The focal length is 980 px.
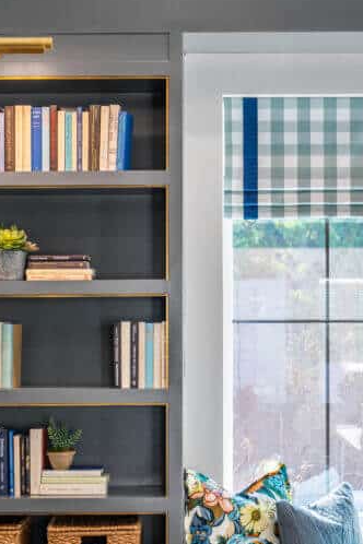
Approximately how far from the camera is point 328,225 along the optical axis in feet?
13.1

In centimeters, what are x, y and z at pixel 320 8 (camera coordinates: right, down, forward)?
(50, -94, 360)

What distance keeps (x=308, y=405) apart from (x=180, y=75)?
1.40 meters

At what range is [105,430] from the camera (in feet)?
12.3

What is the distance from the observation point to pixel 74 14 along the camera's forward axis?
361 cm

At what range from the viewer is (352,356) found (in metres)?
3.96

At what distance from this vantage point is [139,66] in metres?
3.51

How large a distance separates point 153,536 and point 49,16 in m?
1.95

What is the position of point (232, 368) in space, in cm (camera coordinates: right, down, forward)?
(21, 39, 396)

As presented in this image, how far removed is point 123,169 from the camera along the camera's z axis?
3540 mm

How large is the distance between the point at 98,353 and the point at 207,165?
864 mm

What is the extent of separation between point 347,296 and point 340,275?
0.09 meters

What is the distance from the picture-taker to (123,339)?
350 cm

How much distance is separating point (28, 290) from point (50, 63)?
790mm

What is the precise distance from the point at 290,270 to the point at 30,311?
41.4 inches

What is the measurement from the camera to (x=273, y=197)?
3.96 meters

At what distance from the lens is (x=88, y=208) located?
3.83 m

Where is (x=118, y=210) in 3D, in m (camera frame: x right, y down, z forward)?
(-0.24, -0.23, 3.82)
